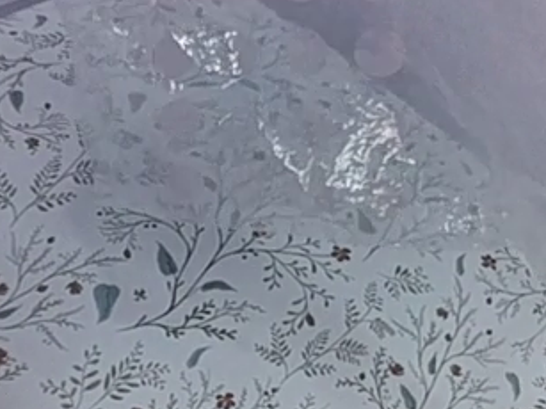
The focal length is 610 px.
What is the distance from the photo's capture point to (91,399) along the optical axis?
38.2 cm

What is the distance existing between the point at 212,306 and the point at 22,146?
0.221 metres

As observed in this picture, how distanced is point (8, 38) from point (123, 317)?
349mm

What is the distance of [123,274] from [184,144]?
6.14 inches

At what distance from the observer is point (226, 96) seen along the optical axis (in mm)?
627

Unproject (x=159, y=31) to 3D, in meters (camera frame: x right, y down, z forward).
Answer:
(-0.134, -0.197, 0.672)

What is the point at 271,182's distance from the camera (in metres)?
0.563

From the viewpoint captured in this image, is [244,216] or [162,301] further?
[244,216]

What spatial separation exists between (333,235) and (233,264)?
102mm

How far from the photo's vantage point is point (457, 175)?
657mm

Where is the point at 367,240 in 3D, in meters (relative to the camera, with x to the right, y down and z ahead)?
(0.086, 0.033, 0.549)

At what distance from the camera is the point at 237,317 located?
1.502ft

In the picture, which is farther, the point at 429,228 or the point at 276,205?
the point at 429,228

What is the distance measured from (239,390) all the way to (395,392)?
12.5 cm

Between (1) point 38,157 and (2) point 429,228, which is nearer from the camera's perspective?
(1) point 38,157

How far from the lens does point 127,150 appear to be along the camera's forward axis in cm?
53.8

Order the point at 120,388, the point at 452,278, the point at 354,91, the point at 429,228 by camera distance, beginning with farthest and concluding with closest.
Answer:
the point at 354,91 > the point at 429,228 > the point at 452,278 > the point at 120,388

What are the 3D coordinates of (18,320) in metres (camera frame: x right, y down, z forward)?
(-0.182, 0.080, 0.401)

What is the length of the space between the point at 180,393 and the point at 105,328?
0.234 feet

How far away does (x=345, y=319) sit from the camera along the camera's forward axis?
0.484 meters

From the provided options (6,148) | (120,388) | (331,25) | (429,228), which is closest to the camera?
(120,388)

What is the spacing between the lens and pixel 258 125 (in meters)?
0.613

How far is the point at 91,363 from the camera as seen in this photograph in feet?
1.306
